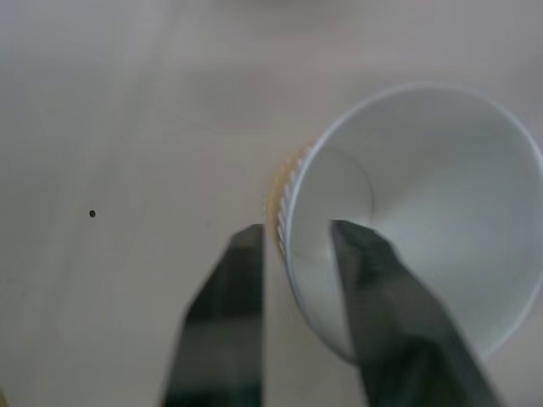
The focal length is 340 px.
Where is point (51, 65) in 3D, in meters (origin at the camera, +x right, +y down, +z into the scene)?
(-0.099, -0.063, 0.152)

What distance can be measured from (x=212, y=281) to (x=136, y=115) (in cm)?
12.1

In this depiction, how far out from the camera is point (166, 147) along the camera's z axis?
6.52 inches

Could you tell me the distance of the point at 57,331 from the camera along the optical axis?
160 mm

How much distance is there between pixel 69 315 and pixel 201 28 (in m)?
0.153

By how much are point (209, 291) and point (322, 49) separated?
147mm

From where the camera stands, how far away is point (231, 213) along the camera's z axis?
6.81 inches

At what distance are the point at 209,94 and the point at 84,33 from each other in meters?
0.063

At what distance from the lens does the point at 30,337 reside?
0.512ft

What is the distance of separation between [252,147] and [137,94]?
61 millimetres

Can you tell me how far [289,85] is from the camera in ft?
0.551

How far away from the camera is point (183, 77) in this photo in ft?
0.532

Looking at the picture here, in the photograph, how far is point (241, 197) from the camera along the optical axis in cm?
17.3

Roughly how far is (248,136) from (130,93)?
0.060 metres

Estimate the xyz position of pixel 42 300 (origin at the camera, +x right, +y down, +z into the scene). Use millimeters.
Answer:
(-107, 46, 157)

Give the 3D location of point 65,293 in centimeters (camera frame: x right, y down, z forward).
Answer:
(-9.7, 4.4, 16.0)

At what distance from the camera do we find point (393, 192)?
0.148 metres

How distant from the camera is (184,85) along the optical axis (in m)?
0.162
